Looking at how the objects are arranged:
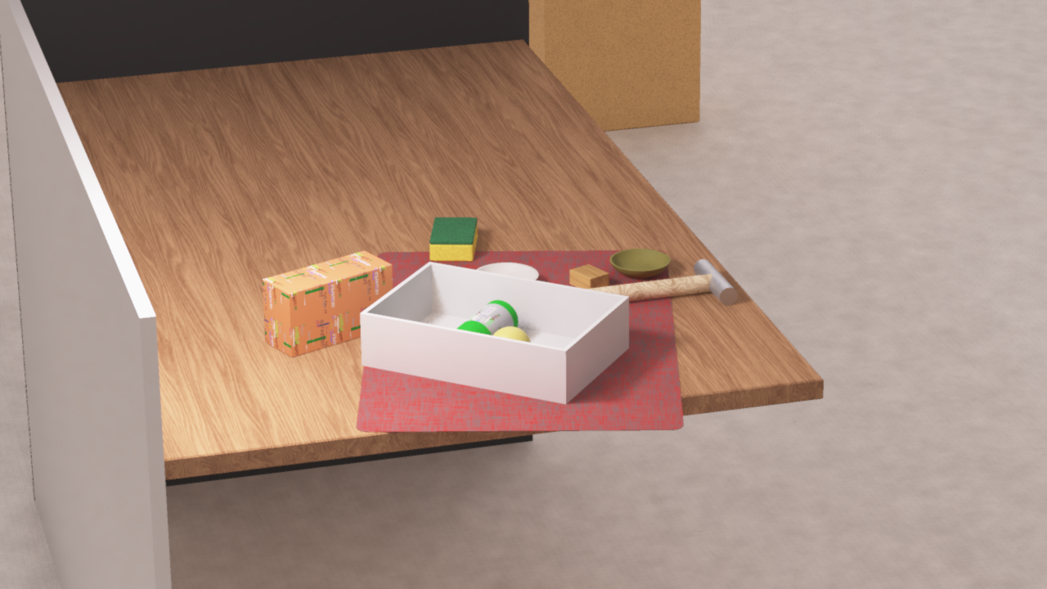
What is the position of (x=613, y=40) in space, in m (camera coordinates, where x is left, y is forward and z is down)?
(-0.204, 7.328, -0.578)

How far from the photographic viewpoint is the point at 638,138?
289.96 inches

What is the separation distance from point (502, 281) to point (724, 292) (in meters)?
0.317

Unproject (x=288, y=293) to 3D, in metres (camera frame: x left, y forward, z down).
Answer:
(0.313, 4.281, -0.002)

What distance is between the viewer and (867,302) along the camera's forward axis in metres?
6.459

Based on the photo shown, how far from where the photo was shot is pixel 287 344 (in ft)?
14.156

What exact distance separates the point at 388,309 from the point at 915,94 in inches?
138.84

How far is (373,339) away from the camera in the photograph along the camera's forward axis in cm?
426.4

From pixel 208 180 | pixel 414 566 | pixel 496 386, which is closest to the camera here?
pixel 496 386

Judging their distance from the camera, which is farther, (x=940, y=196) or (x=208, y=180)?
(x=940, y=196)

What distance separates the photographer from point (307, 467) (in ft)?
18.926

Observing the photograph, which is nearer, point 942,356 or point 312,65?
point 312,65

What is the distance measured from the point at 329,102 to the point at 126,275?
1260mm

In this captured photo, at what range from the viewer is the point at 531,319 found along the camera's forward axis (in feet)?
14.362

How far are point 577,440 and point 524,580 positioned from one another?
0.554 metres

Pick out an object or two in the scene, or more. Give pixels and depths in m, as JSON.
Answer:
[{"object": "bowl", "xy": [640, 263], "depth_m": 4.601}, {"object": "block", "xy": [589, 277], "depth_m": 4.508}]

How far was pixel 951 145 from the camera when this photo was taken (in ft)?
23.967

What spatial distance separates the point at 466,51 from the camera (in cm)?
551.7
